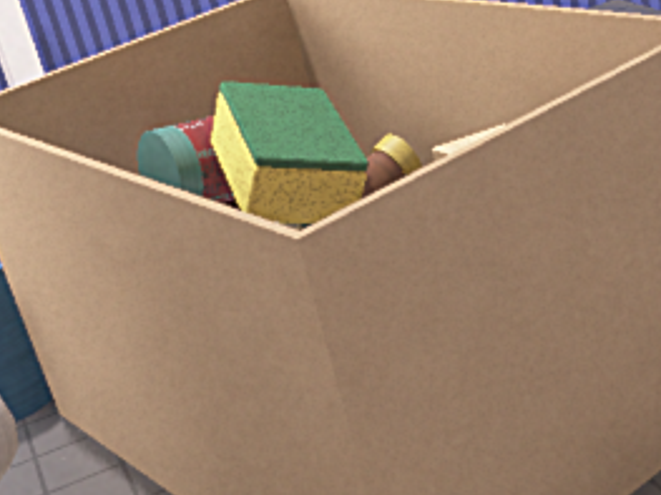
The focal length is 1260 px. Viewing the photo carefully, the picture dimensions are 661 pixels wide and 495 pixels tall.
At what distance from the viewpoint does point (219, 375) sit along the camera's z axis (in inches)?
24.11

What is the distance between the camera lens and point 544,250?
571 mm

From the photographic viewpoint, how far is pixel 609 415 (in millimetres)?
624

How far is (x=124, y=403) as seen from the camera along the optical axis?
0.751 meters

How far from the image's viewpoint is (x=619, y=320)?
61.3 cm

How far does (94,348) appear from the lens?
0.751m

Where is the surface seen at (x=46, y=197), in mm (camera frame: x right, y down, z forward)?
(-154, -27, 701)

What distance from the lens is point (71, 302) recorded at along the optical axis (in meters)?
0.747

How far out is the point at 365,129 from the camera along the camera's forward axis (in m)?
0.898

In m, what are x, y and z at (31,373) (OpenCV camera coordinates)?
(-0.202, 0.086, 0.876)

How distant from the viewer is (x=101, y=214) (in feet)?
2.118
